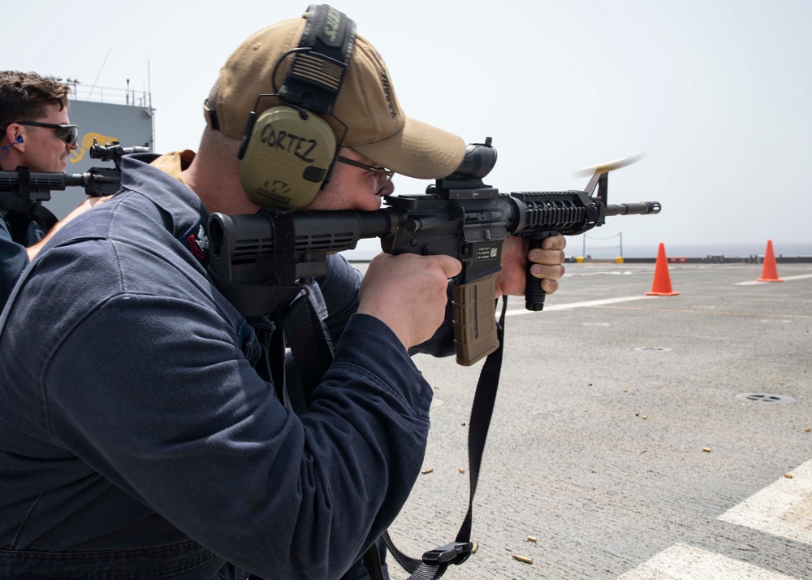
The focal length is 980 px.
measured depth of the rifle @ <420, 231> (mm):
1465
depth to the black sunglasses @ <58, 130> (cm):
208.5
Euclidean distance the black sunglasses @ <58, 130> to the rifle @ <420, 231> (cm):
101.6
